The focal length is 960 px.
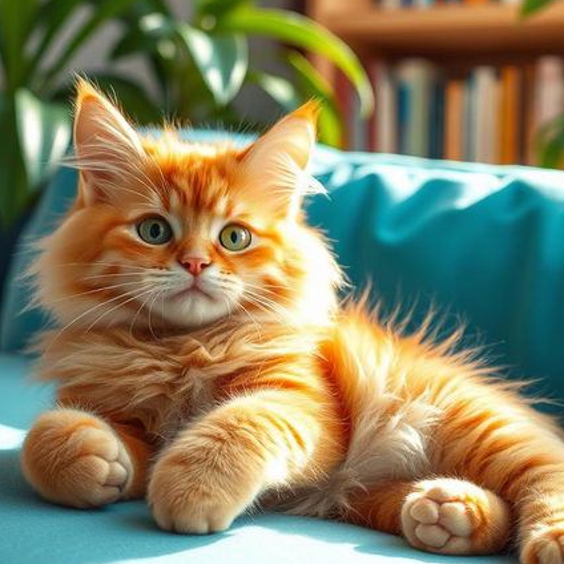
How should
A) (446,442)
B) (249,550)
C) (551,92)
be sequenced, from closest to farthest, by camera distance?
(249,550), (446,442), (551,92)

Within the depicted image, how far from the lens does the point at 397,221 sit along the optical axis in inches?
50.7

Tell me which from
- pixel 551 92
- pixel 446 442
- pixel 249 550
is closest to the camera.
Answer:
pixel 249 550

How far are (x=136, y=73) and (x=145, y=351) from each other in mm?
2051

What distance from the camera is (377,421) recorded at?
954 millimetres

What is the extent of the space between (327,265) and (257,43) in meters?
1.76

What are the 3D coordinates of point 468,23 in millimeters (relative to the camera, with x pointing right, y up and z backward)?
(410, 568, -2128)

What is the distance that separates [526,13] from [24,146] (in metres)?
0.98

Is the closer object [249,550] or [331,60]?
[249,550]

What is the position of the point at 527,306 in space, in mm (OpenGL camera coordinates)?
(290, -29, -1139)

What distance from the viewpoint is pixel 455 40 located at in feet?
7.61

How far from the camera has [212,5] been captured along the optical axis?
2263 mm

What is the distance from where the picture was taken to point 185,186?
3.22 feet

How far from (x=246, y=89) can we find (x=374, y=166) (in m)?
1.35

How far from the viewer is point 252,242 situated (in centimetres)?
101

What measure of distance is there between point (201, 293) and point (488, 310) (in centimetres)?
40

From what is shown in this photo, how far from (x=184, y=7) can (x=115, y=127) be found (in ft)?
6.21

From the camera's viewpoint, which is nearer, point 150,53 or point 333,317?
point 333,317

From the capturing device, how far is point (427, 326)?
3.86ft

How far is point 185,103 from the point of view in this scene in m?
2.42

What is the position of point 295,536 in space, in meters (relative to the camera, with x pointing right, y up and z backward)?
(0.01, -0.21, -0.80)

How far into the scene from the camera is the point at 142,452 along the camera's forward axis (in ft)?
3.04
